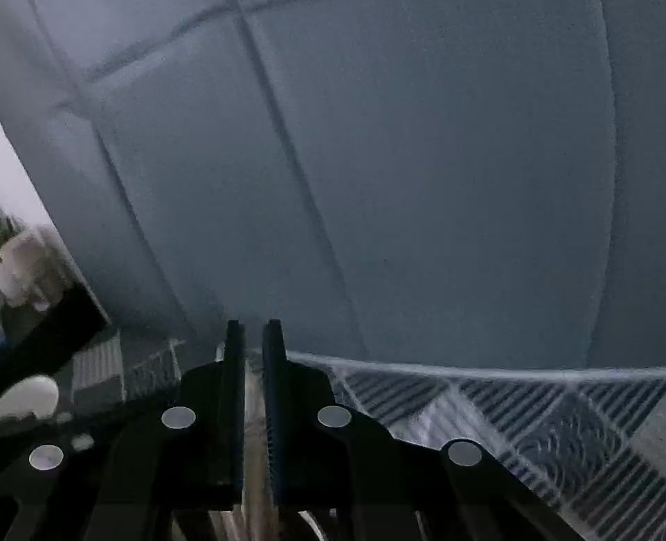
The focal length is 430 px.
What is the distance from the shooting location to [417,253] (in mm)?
293

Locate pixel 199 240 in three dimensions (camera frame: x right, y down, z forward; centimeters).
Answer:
(-12.0, -2.6, 36.8)

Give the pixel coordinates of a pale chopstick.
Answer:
[257, 468]

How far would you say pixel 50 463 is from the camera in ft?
0.191

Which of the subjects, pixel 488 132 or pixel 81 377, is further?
pixel 81 377

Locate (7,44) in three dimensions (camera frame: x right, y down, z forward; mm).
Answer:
(-322, -229, 292)

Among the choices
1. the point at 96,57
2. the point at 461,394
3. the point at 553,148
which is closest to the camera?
the point at 553,148

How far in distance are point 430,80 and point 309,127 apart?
8.5 cm

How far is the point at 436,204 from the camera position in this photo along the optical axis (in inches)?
10.38

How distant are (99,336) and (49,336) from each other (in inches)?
2.90

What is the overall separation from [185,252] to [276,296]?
0.321ft

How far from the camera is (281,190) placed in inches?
11.74

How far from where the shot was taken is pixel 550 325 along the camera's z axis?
29.2 centimetres

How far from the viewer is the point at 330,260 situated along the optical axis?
1.071 ft

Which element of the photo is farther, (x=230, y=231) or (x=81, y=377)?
(x=81, y=377)

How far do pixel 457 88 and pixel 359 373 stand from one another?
26.8cm

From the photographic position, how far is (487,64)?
0.648 ft

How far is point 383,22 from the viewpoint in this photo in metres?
0.201
